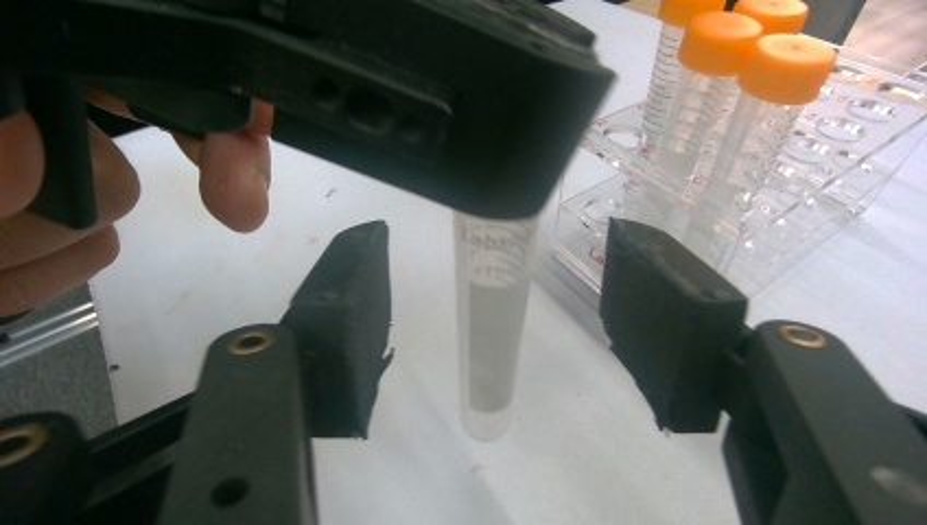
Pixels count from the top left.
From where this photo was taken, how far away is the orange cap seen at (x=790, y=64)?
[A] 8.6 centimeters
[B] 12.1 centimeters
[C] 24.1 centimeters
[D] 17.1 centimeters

[B]

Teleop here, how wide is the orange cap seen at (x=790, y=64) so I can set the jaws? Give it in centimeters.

1.8 centimeters

